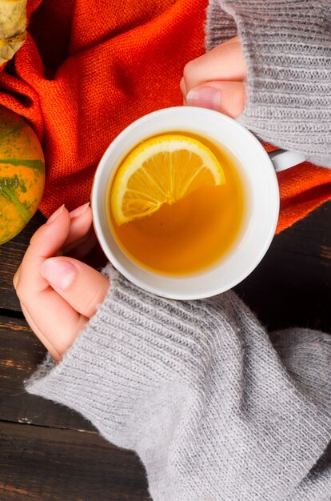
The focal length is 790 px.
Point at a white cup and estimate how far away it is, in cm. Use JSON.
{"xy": [256, 190], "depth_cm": 40.1}
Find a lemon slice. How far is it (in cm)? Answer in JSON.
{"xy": [161, 175], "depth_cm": 40.3}
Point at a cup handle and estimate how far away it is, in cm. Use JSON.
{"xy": [285, 159], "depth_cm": 38.9}
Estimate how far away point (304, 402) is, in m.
0.422
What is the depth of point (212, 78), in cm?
39.8
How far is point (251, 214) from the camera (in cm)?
40.7
